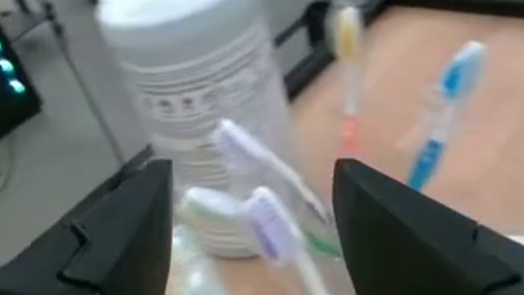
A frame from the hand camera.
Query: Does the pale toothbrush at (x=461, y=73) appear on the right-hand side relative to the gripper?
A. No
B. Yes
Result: B
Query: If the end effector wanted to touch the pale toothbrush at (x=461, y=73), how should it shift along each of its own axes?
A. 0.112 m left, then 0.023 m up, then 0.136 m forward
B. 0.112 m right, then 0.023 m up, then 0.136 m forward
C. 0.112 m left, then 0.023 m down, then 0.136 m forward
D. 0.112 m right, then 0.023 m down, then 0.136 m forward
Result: D
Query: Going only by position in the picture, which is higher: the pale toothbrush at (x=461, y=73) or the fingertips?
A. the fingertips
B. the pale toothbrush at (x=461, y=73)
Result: B
